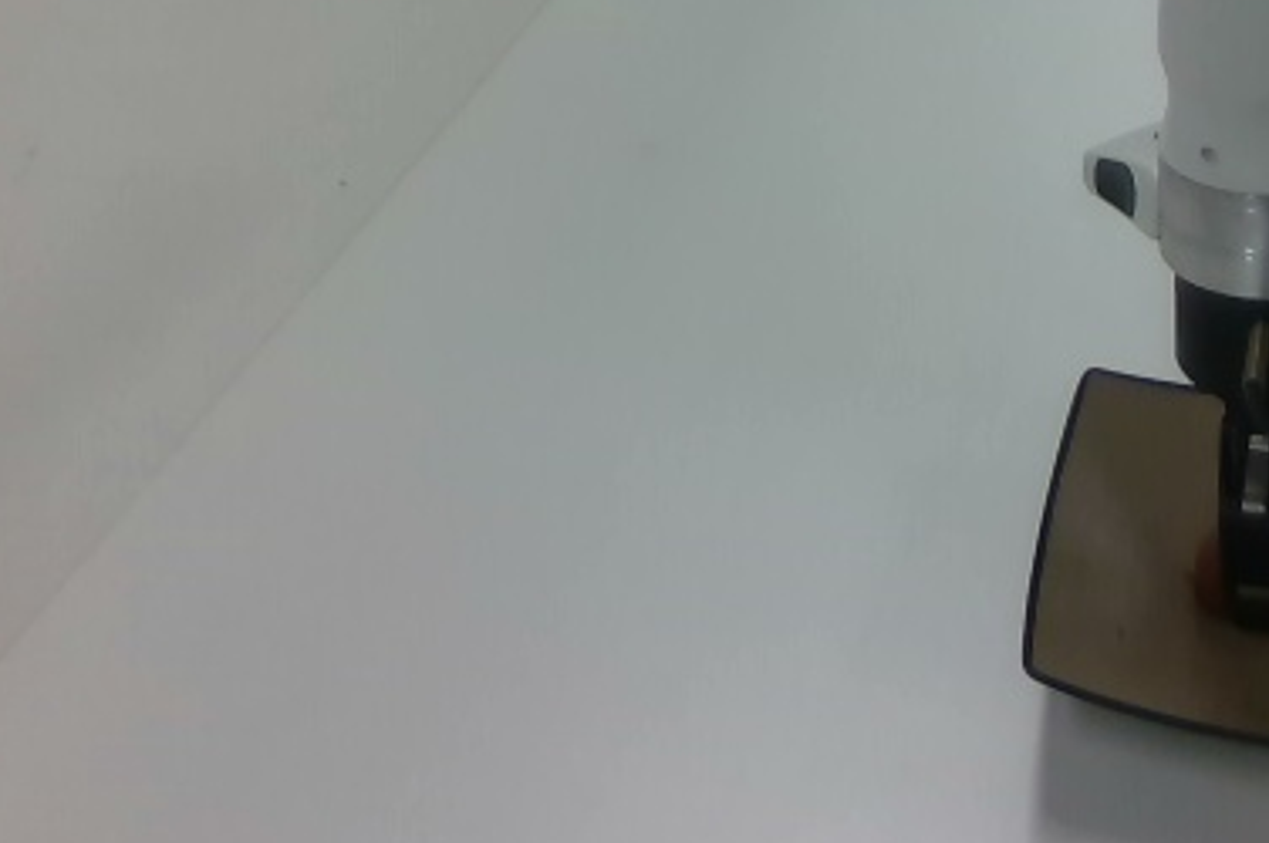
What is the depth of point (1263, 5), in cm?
73.4
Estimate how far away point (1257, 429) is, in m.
0.829
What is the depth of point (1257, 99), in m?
0.753
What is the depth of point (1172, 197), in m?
0.803
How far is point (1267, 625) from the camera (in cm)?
88.6
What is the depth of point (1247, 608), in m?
0.885
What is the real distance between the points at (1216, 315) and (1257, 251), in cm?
4.2
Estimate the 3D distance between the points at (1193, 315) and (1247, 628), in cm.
15.8
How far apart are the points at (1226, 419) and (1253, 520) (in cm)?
5.5
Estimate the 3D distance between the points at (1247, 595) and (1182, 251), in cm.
17.2
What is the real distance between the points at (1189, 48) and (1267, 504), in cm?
19.0
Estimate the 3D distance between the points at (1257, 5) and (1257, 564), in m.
0.253
